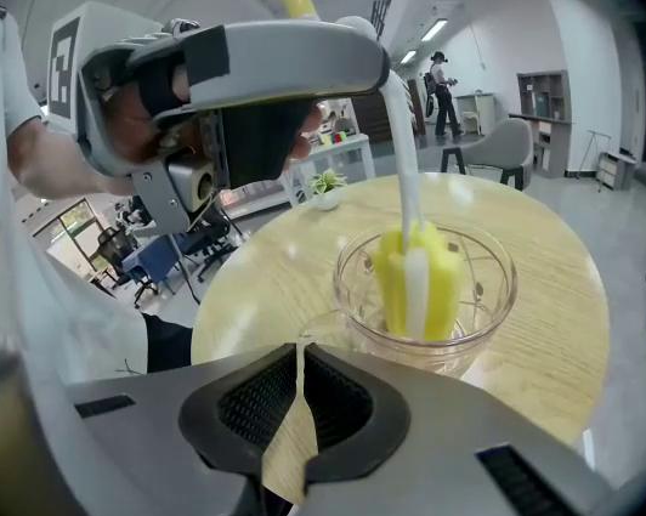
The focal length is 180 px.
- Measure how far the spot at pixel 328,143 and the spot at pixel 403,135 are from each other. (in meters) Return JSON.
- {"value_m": 1.527}
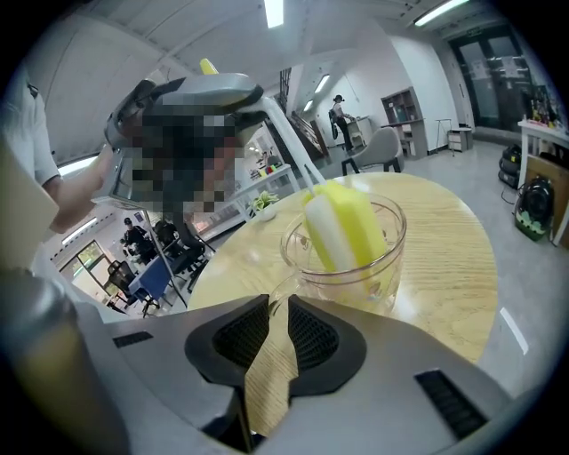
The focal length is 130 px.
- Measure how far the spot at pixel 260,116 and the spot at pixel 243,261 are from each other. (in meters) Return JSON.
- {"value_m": 0.259}
